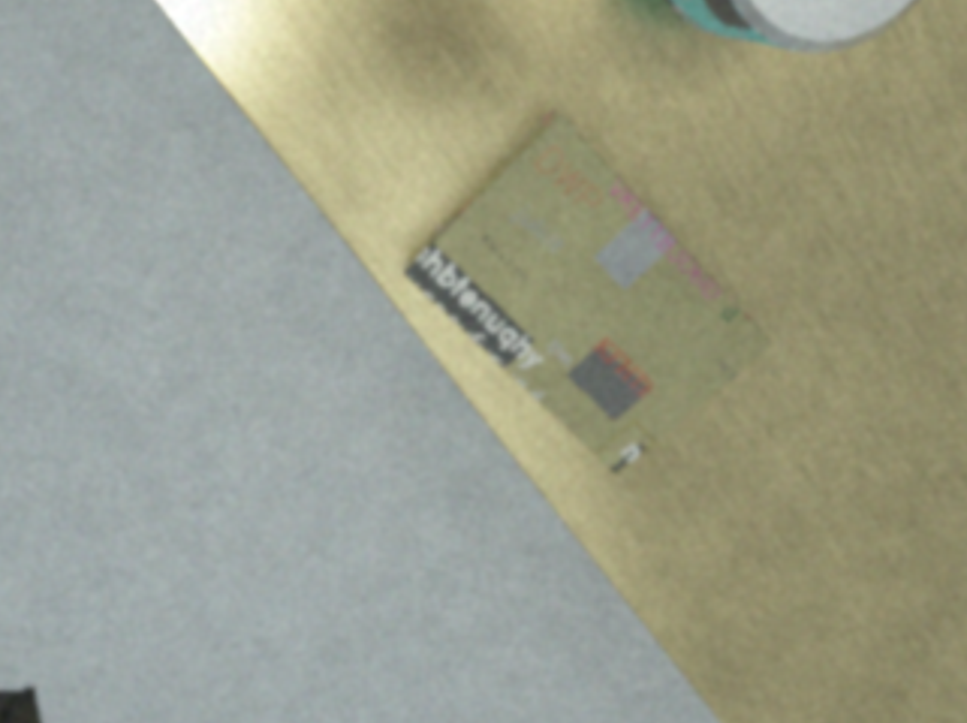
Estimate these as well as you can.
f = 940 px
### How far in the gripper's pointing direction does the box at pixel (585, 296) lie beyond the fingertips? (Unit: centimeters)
Looks like 33.9 cm.

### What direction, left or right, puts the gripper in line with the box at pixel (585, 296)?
Pretty sure it's right.

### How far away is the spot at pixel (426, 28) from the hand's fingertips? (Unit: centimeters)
It measures 36.5 cm.

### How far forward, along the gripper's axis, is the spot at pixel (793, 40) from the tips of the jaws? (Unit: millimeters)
Roughly 249 mm ahead of the tips.

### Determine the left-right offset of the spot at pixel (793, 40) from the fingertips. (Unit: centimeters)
Close to 11.1 cm to the right.

